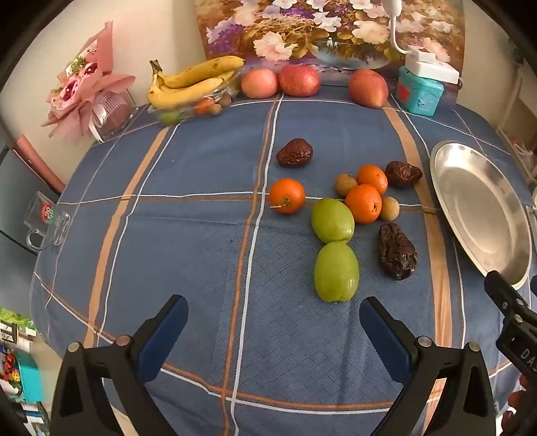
**Question:** is the green fruit at <336, 271> over 1 cm wide
Write 1 for yes and 0 for no.
**Answer:** 1

**Question:** i need the depth for the green fruit at <336, 271>
Reply in plain English.
**Answer:** Around 15.2 cm.

